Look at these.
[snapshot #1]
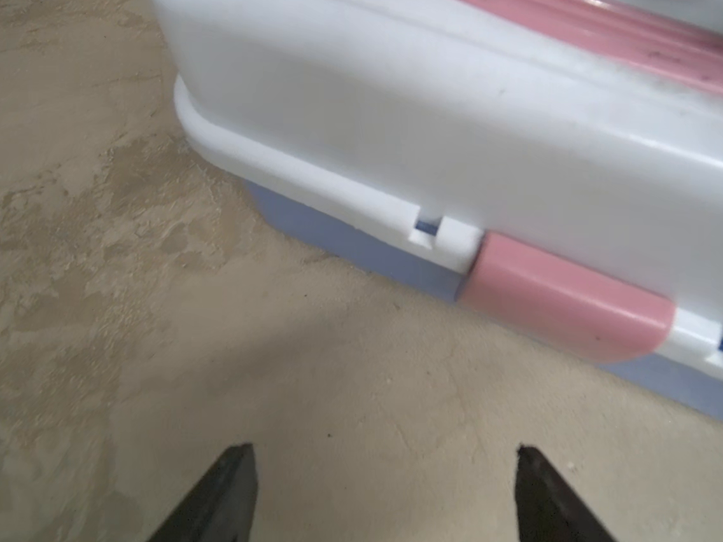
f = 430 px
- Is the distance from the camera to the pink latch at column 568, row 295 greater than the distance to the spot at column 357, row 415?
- nope
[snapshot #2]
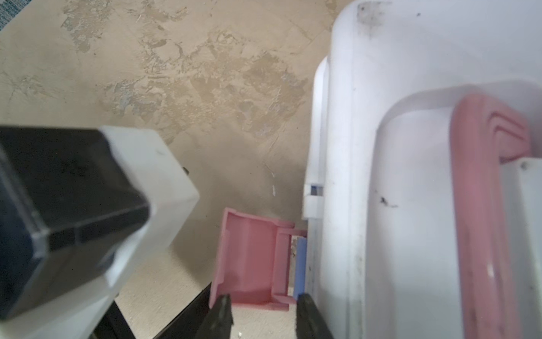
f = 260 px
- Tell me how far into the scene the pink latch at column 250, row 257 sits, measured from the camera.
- Looks like 15.4 centimetres.
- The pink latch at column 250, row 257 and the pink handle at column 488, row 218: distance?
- Close to 11.5 centimetres.
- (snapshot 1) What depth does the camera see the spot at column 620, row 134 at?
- About 7.6 centimetres.
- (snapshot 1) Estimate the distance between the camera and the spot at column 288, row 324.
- Roughly 19.5 centimetres.
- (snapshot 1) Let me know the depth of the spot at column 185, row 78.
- Its depth is about 11.6 centimetres.
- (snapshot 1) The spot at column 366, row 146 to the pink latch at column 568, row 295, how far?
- The distance is about 6.2 centimetres.
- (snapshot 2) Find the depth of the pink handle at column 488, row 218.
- The depth is 7.2 centimetres.
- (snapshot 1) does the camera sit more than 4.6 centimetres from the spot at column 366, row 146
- yep
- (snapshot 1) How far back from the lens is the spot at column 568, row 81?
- I'd say 7.8 centimetres.
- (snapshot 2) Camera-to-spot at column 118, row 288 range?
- 8.0 centimetres.
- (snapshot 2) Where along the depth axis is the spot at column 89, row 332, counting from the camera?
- 8.6 centimetres or so.
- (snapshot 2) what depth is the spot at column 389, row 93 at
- Approximately 10.8 centimetres.
